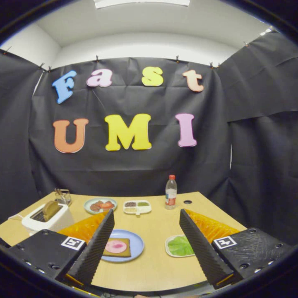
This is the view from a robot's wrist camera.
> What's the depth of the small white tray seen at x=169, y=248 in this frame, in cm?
approximately 34.1 centimetres
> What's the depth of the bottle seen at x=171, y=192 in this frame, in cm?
approximately 66.0 centimetres
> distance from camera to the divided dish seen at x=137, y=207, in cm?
approximately 69.7 centimetres
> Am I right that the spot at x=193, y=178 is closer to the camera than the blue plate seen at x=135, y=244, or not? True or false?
false
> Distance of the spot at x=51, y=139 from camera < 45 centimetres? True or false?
false
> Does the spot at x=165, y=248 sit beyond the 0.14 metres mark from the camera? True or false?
true
